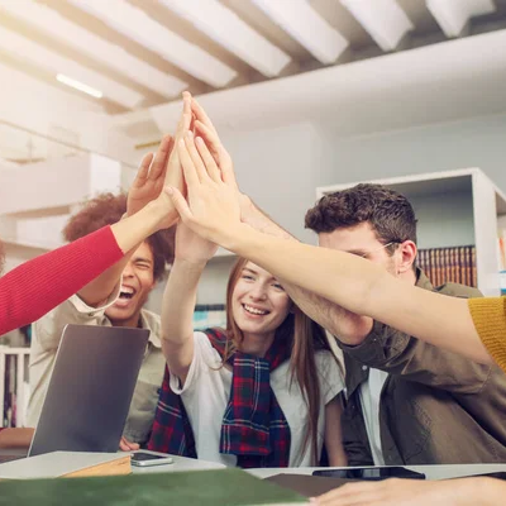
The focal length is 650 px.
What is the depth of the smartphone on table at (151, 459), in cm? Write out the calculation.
Opposite edges: (130, 458), (172, 458)
Real size across the view ≈ 7.1 cm
Apparent size = 172 - 130 = 42 px
Depth = focal length × real size / apparent size = 650 × 7.1 / 42 = 109.9 cm
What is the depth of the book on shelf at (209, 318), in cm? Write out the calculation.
Opposite edges: (193, 316), (226, 316)
Real size across the view ≈ 19.0 cm
Apparent size = 226 - 193 = 33 px
Depth = focal length × real size / apparent size = 650 × 19.0 / 33 = 374.2 cm
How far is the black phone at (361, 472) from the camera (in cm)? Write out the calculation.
Opposite edges: (311, 474), (423, 474)
Real size across the view ≈ 17.1 cm
Apparent size = 423 - 311 = 112 px
Depth = focal length × real size / apparent size = 650 × 17.1 / 112 = 99.2 cm
